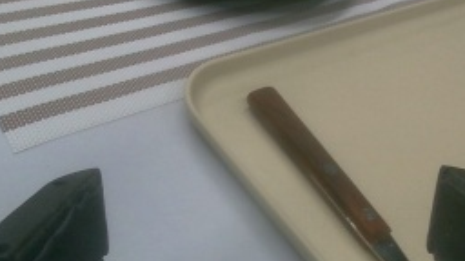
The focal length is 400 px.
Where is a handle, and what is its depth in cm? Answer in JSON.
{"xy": [286, 127], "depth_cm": 19.9}
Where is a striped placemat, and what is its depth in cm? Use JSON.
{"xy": [86, 35], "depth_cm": 24.3}
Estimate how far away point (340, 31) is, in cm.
27.1
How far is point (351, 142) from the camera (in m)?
0.21
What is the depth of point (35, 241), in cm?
6.6
